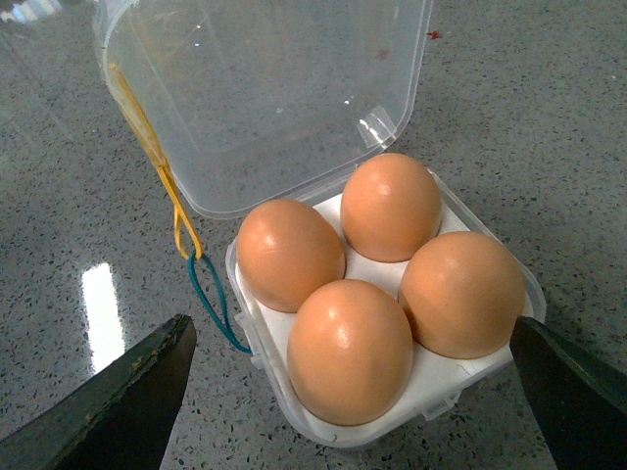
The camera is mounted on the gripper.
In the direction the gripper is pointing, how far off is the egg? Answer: Measured along the approach axis, the fingertips are short of the egg by 0.6 cm.
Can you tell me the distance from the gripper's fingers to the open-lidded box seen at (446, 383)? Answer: Measured from the fingertips, the open-lidded box is 4.7 cm away.
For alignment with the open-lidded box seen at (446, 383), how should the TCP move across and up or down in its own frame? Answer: The sideways and vertical offset from the gripper's axis to the open-lidded box seen at (446, 383) is 3.4 cm to the right and 3.2 cm down.
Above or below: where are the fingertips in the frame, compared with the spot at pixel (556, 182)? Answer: The fingertips appear below the spot at pixel (556, 182) in the frame.
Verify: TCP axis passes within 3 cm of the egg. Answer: yes
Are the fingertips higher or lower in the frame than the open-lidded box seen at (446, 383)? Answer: The fingertips are higher in the frame.
